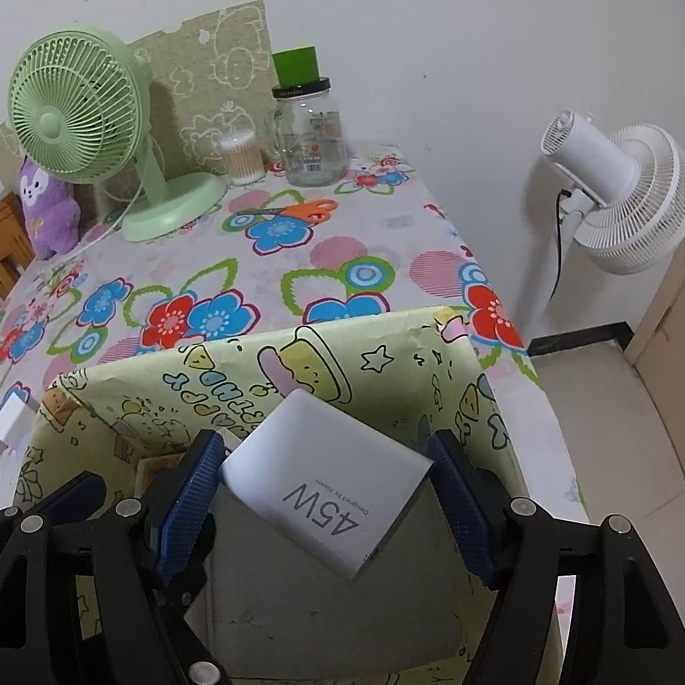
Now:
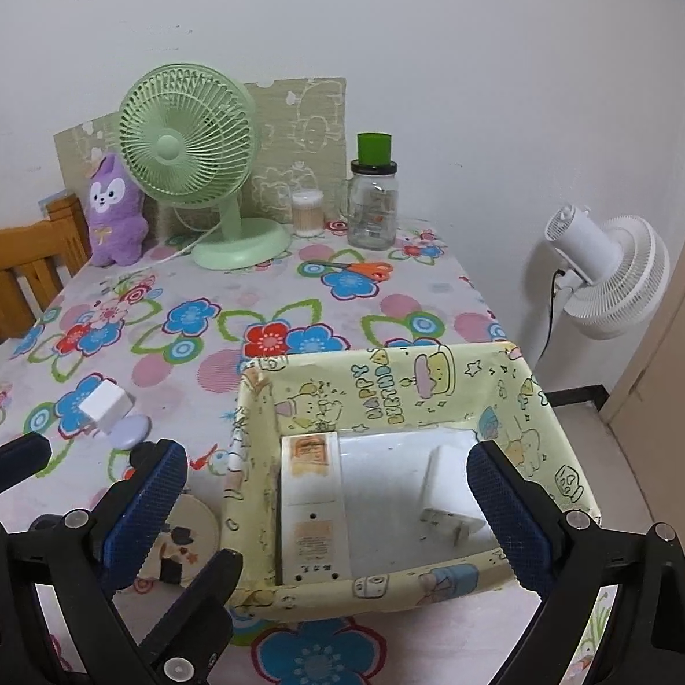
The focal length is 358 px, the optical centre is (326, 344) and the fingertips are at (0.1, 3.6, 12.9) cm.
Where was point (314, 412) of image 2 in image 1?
[157, 432]
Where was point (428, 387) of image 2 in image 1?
[303, 395]
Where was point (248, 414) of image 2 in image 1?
[40, 455]
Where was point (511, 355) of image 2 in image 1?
[445, 333]
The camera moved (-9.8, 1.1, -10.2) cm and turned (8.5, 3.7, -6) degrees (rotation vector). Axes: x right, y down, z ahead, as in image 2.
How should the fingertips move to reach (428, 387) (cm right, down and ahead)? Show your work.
Match in image 1: (303, 395)
Lens distortion: small
Without the rotation = (303, 395) rotated by (-8.5, -3.7, 6) degrees = (270, 447)
Shift in x = 270 - 428 = -158 px
Pixels from centre = 270 - 326 = -56 px
Depth = (focal length * move right - pixels from centre * move ahead) / shift = (358 * (-9.8) - (-56) * (-10.2)) / (-158) = (-3508.4 - 571.2) / (-158) = -4079.6 / (-158) = 25.8 cm
Right of the camera: about 7.6 cm
Down from the camera: about 3.3 cm
Offset = (right, down, depth) - fingertips = (7.6, 3.3, 25.8) - (0.1, 3.6, 12.9) = (7.5, -0.3, 12.9) cm
Between the fingers? no
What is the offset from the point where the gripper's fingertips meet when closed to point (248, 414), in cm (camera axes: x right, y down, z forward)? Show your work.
Match in image 1: (40, 455)
Lens distortion: too large to triangulate
Depth by eye: about 20.5 cm
Right of the camera: about -4.6 cm
Down from the camera: about 4.1 cm
Offset = (right, down, depth) - fingertips = (-4.6, 4.1, 20.5) - (0.1, 3.6, 12.9) = (-4.7, 0.5, 7.6) cm
Between the fingers? no
